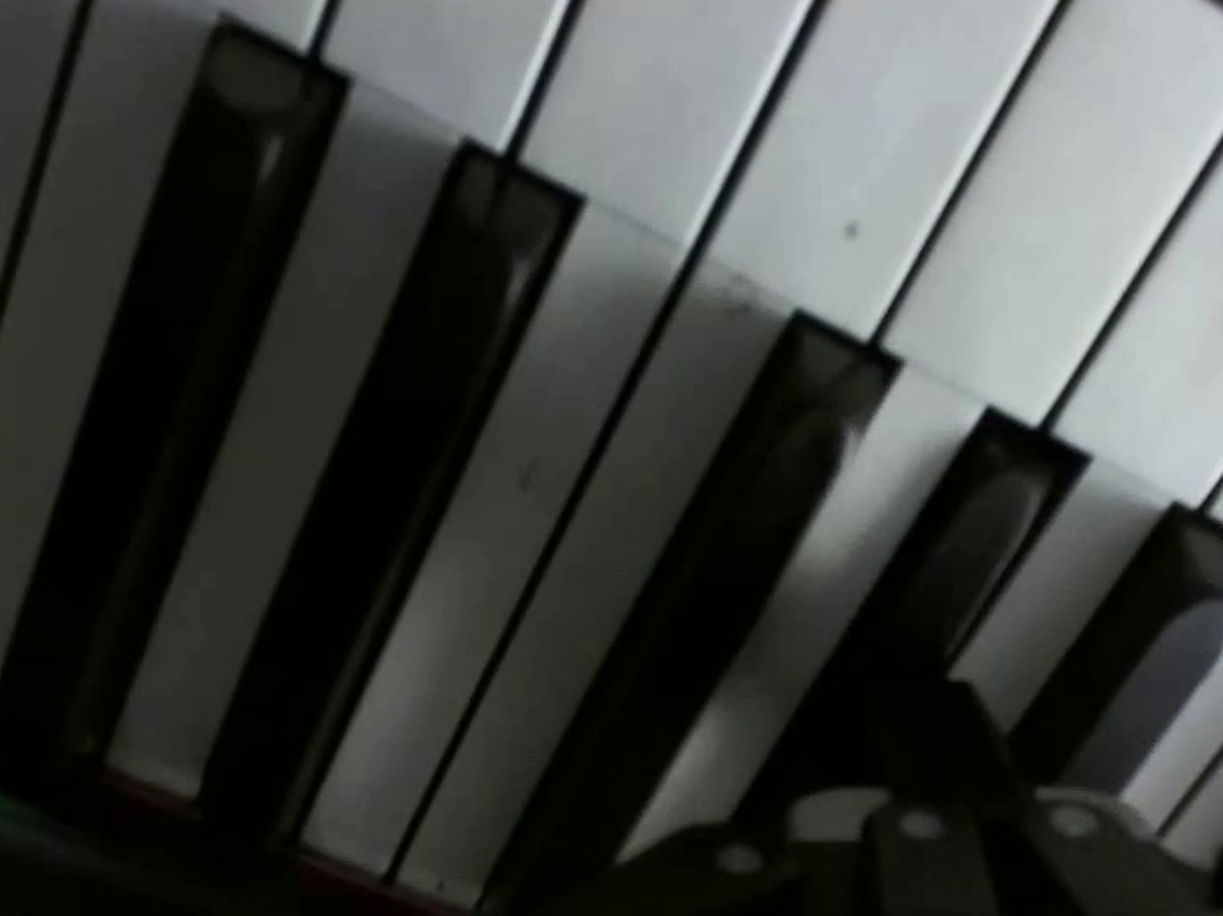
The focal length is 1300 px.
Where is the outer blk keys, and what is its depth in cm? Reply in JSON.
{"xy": [812, 449], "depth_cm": 15.2}
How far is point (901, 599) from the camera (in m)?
0.165
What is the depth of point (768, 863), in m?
0.121
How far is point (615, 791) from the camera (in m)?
0.178
